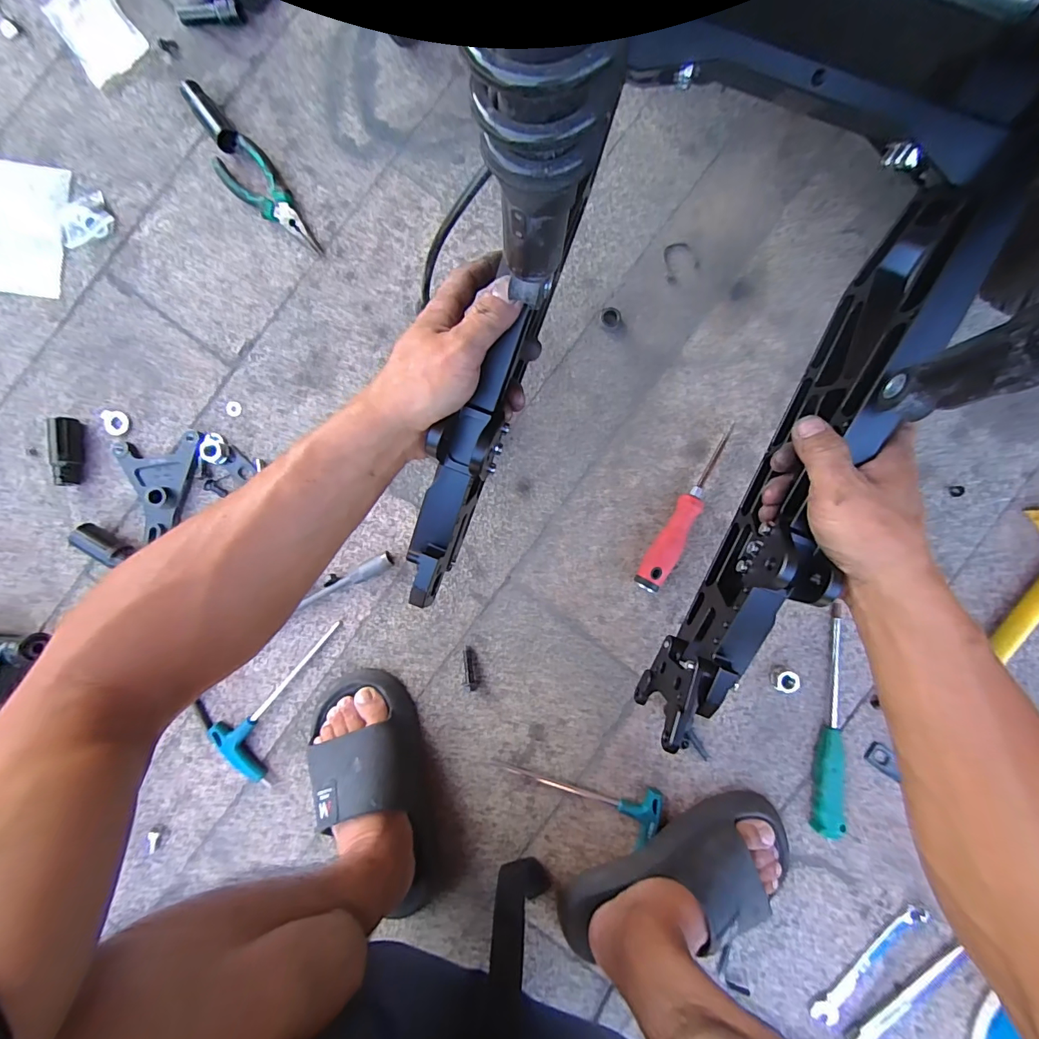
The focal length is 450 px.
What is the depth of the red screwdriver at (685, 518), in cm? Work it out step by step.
Opposite edges: (732, 427), (637, 583)
True span across the line of sight ~ 20.3 cm
Apparent span = sqrt((732 - 637)**2 + (583 - 427)**2) = 183 px
Distance from the camera = focal length * true span / apparent span = 450 * 20.3 / 183 = 49.9 cm
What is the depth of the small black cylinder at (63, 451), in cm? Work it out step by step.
Opposite edges: (66, 417), (66, 486)
True span across the line of sight ~ 7.9 cm
Apparent span = 486 - 417 = 69 px
Distance from the camera = focal length * true span / apparent span = 450 * 7.9 / 69 = 51.5 cm
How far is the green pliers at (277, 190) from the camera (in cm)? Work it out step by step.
Opposite edges: (237, 133), (322, 254)
True span across the line of sight ~ 17.2 cm
Apparent span = sqrt((322 - 237)**2 + (254 - 133)**2) = 148 px
Distance from the camera = focal length * true span / apparent span = 450 * 17.2 / 148 = 52.3 cm
